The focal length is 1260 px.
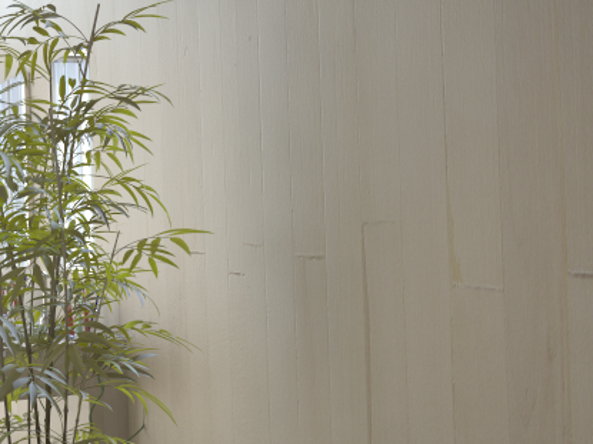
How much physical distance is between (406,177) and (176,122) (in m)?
1.44

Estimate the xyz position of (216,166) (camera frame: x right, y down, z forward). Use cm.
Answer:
(-22, -16, 352)

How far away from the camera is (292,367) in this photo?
308cm

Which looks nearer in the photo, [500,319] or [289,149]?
[500,319]

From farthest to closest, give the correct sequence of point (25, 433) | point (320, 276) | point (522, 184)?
point (25, 433), point (320, 276), point (522, 184)

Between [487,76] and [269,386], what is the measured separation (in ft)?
4.14

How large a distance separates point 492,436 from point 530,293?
0.97 feet

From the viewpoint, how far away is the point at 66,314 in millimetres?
3094

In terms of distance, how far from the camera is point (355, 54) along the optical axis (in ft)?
8.90

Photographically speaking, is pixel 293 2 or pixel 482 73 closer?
pixel 482 73

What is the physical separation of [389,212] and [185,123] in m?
1.29

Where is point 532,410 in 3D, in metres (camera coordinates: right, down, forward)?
(0.40, 0.32, 2.15)

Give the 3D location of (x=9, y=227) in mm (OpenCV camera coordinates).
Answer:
(-701, 13, 3123)

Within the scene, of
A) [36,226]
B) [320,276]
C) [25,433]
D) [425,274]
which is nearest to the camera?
[425,274]

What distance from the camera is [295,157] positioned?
302 cm

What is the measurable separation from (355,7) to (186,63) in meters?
1.11

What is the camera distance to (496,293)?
2236 millimetres

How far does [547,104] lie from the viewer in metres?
2.07

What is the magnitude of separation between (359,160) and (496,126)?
54cm

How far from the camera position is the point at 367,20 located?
265 cm

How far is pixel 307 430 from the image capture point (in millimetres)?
3009

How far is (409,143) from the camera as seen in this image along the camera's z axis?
2506 millimetres

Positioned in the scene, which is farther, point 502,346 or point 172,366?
point 172,366
